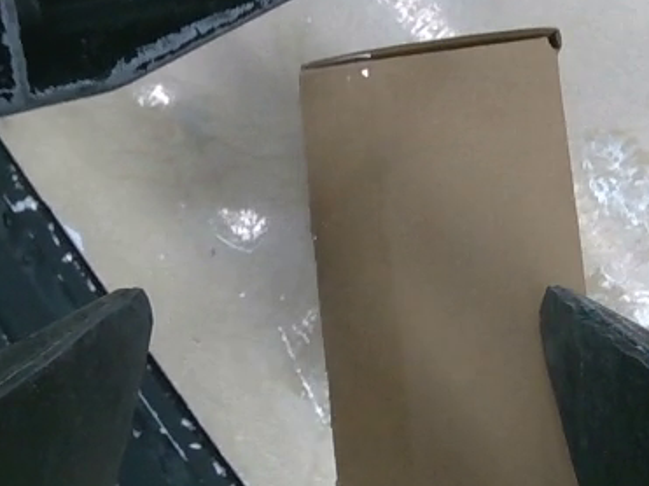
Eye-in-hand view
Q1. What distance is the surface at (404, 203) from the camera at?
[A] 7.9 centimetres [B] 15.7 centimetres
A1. B

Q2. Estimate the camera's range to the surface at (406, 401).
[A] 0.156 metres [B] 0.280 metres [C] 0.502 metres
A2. A

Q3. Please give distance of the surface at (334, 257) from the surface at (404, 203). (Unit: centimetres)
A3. 2.1 centimetres.

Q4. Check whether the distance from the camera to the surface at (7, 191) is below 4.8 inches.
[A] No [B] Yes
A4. A

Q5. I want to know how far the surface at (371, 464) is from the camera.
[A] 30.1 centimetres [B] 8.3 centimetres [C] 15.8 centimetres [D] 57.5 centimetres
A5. C

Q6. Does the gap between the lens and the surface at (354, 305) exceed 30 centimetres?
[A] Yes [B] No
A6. B

